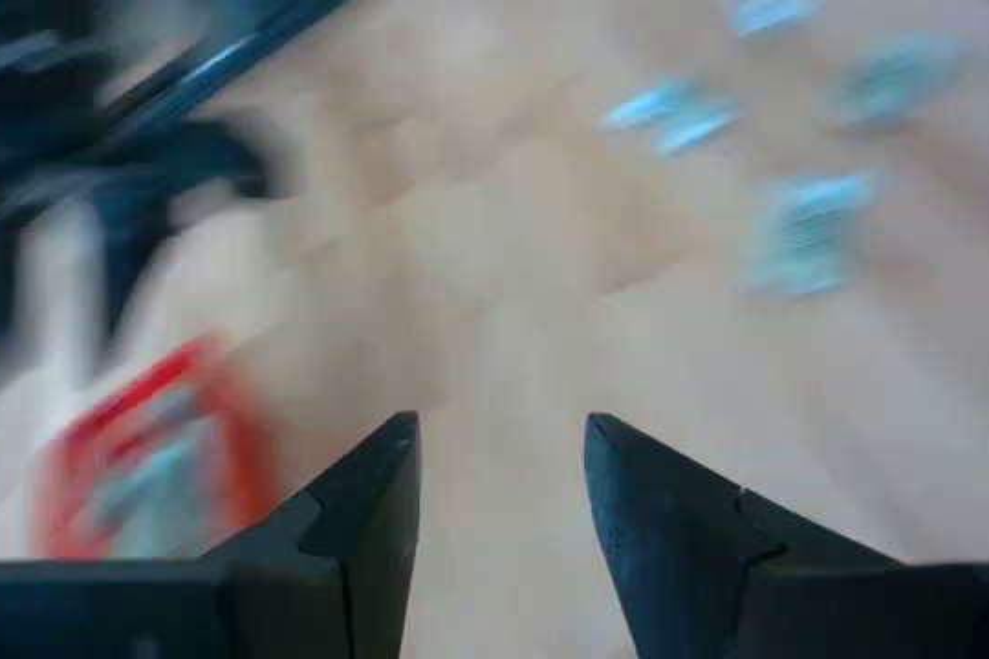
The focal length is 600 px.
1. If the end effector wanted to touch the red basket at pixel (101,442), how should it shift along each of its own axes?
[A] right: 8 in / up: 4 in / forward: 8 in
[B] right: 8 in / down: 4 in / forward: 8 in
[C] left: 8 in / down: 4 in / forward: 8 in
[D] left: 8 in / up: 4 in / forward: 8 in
C
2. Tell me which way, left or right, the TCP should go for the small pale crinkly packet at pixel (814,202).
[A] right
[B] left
A
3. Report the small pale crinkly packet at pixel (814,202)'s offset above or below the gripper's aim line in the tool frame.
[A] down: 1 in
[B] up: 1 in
B
